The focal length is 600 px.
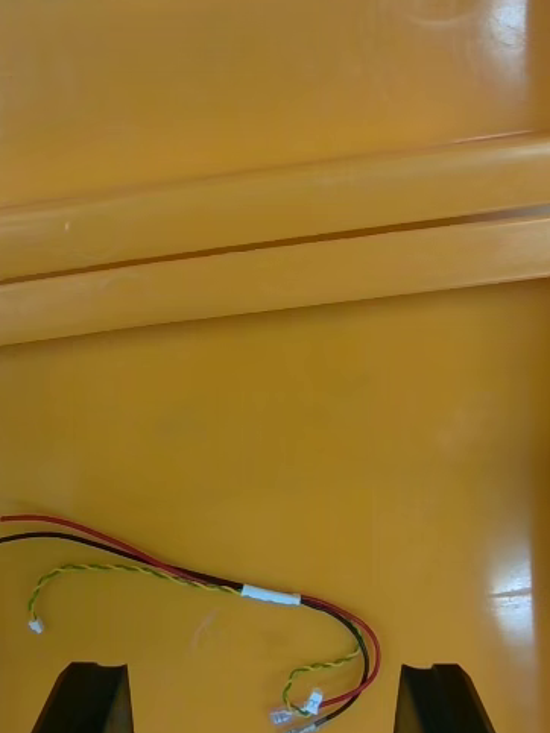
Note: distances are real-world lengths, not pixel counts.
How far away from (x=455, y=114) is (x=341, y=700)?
0.24m

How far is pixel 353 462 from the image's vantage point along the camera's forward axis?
229 mm

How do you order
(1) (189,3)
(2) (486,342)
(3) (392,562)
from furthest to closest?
(3) (392,562) → (2) (486,342) → (1) (189,3)

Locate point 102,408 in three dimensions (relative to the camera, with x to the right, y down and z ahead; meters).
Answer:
(-0.065, 0.016, 0.223)

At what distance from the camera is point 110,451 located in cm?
22.8

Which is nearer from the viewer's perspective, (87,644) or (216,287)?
(216,287)

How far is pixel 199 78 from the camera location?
195 millimetres

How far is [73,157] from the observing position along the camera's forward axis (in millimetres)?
201

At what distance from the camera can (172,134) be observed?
0.656 feet

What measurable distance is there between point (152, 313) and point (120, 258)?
1.5cm

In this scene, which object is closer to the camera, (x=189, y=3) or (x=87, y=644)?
(x=189, y=3)

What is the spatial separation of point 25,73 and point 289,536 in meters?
0.19

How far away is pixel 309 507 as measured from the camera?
0.769 ft

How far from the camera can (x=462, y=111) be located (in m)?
0.20

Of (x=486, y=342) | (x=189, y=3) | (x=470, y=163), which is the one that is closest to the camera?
(x=470, y=163)

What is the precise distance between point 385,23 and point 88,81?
0.315 feet

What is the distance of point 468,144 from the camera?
201 millimetres

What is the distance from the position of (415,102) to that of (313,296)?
9.2 centimetres

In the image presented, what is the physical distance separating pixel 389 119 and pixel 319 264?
82 millimetres

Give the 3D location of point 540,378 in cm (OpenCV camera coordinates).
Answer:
(9.8, 0.5, 22.2)

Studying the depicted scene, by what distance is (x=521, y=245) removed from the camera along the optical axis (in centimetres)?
14.4

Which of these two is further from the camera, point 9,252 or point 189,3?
point 189,3

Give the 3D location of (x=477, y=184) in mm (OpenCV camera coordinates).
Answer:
(47, -42, 142)
